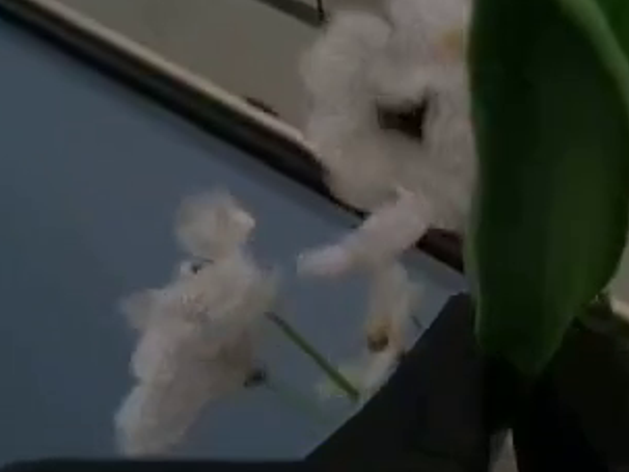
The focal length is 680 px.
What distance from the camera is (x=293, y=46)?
1844 millimetres

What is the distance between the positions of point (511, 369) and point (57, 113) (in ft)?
1.637

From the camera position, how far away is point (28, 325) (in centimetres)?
42.3

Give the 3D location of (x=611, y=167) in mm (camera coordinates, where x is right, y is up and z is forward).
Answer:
(32, 7, 70)

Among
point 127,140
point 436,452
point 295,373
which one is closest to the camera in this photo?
point 436,452

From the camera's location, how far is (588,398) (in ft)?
0.223

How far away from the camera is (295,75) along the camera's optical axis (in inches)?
69.98

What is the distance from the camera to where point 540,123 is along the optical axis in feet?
0.224

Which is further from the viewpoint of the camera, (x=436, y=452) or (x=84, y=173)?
(x=84, y=173)

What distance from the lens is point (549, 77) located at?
6.6cm

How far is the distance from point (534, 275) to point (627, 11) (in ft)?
0.104

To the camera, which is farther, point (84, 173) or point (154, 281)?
point (84, 173)

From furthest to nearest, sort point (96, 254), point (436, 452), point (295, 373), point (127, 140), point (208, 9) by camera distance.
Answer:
point (208, 9)
point (127, 140)
point (96, 254)
point (295, 373)
point (436, 452)

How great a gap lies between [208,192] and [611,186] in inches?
16.50

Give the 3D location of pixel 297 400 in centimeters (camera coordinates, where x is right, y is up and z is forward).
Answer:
(-0.7, -9.0, 38.3)

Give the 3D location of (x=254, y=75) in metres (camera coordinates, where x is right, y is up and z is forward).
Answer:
(-0.147, 0.411, 1.778)

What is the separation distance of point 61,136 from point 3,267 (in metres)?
0.111

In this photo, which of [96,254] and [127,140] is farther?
[127,140]

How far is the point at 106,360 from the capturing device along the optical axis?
0.406 metres

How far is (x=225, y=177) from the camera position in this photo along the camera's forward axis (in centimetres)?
48.4

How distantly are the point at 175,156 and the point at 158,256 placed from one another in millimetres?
85

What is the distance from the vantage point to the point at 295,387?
0.389m

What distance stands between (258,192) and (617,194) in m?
0.410
